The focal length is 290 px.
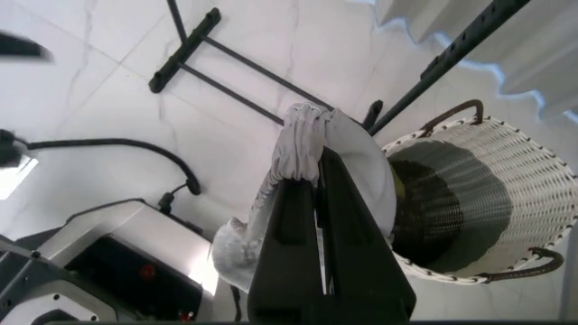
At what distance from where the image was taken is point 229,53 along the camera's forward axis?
1.088m

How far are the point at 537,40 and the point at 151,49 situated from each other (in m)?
1.384

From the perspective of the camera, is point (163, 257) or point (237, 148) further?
point (237, 148)

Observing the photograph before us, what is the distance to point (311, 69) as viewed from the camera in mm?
1119

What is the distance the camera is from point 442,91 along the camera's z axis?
45.86 inches

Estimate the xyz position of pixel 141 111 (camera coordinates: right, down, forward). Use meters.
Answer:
(-0.501, -0.173, 0.996)

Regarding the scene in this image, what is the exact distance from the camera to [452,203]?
893 millimetres

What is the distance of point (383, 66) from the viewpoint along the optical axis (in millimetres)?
1163

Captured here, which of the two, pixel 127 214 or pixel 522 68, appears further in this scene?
pixel 522 68

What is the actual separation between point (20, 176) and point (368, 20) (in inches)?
53.26

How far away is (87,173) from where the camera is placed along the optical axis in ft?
2.917

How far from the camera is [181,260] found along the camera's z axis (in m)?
0.672

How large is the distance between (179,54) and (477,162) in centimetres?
100.3

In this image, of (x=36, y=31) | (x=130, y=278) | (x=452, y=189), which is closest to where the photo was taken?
(x=130, y=278)

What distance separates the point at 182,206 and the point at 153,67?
0.522 meters

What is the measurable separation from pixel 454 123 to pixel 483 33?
183 mm

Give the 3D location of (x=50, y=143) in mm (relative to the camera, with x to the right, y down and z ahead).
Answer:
(-737, -58, 893)

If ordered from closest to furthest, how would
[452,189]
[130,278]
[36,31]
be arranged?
[130,278] → [452,189] → [36,31]

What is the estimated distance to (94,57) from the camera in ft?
3.381

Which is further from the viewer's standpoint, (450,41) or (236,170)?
(450,41)

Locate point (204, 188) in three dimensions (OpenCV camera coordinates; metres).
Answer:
(-0.269, 0.086, 0.950)

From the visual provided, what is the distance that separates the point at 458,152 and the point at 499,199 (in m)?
0.173

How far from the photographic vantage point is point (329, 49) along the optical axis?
1154 millimetres
